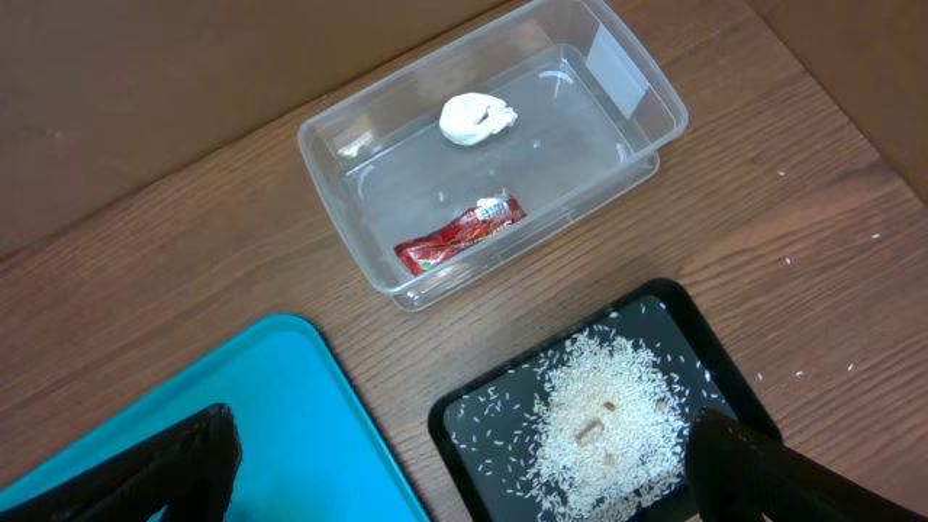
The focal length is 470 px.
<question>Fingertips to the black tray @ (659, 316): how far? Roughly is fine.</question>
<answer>About 43 cm</answer>
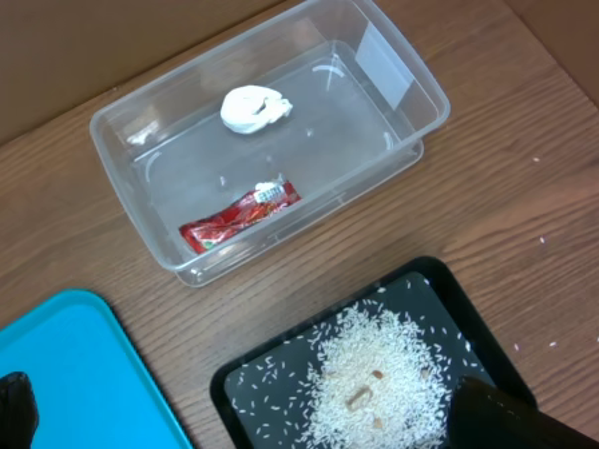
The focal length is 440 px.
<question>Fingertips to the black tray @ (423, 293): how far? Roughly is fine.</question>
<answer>About 43 cm</answer>
